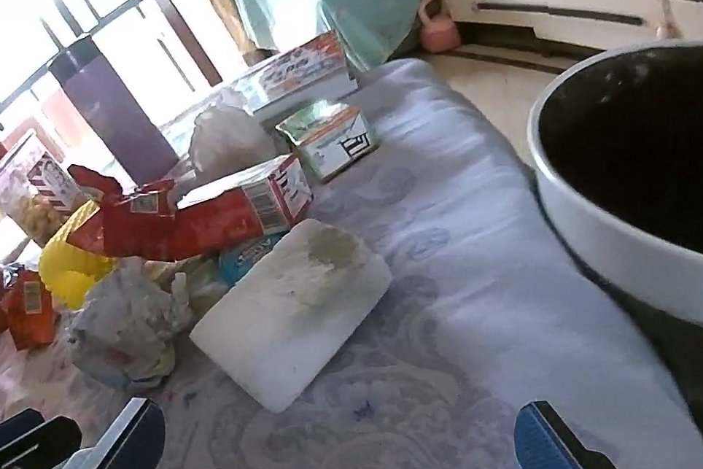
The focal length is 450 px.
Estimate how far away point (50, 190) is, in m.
0.419
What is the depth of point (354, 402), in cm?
15.5
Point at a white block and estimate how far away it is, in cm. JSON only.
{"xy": [276, 330], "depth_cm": 16.3}
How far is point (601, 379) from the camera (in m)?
0.117
